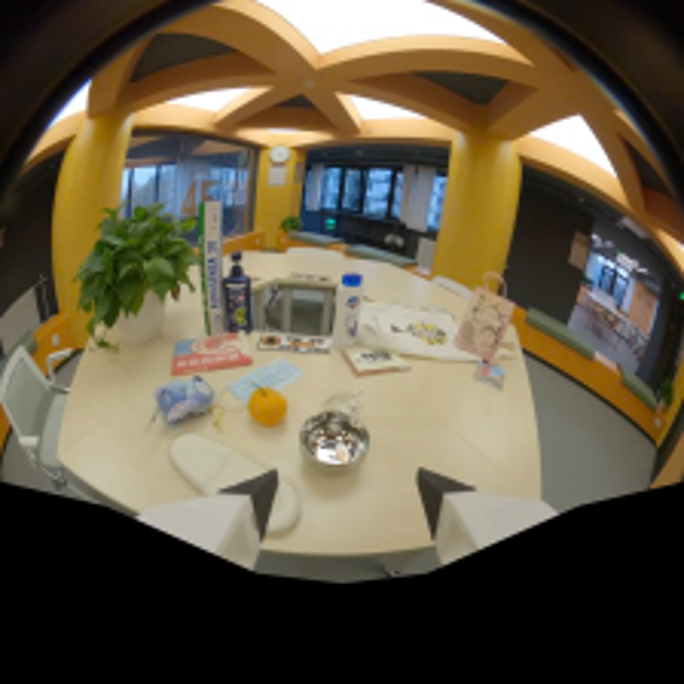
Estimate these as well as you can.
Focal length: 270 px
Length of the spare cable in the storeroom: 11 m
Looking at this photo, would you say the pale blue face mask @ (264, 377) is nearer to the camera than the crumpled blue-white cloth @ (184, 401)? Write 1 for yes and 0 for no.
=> 0
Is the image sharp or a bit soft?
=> A bit soft
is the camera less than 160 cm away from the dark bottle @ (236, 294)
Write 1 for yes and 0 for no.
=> 1
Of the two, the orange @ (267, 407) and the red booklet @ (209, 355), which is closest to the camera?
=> the orange
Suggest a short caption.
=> Robot gripper facing a cluttered table
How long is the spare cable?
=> 11 m
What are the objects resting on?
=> A pale wooden table
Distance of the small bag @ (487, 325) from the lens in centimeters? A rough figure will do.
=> about 76 cm
